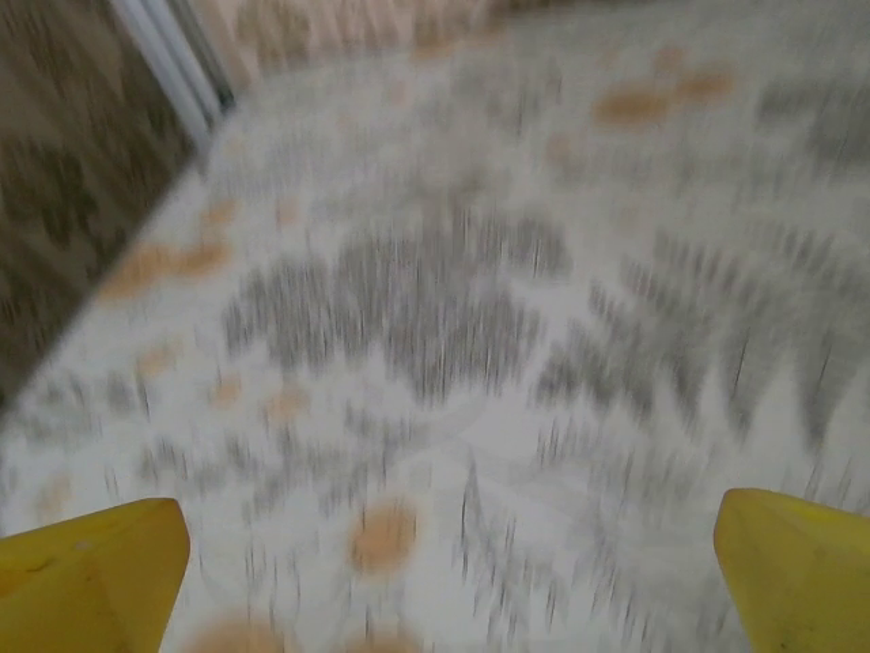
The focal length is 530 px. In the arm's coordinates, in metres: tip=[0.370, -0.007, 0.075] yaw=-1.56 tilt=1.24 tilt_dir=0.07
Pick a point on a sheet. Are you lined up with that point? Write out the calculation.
Sheet: at (499, 295)
Going straight down, the gripper lands at: (495, 622)
Gap right in the picture ≈ 0.011 m
Gap up in the picture ≈ 0.117 m
Picture right, in the arm's axes = (cos(yaw), sin(yaw)) = (cos(-1.56), sin(-1.56)) = (0.011, -1.000)
Picture up, in the arm's axes = (-sin(yaw), cos(yaw)) = (1.000, 0.011)
Move = gap right × picture right + gap up × picture up = 0.011 × (0.011, -1.000) + 0.117 × (1.000, 0.011) = (0.117, -0.010) m
New position = tip + move = (0.370, -0.007) + (0.117, -0.010) = (0.487, -0.017) m
Length of the move = √(0.117² + (-0.010)²) = 0.117 m
Lined up (within 0.02 m)? 0.117 ≥ 0.02, so no
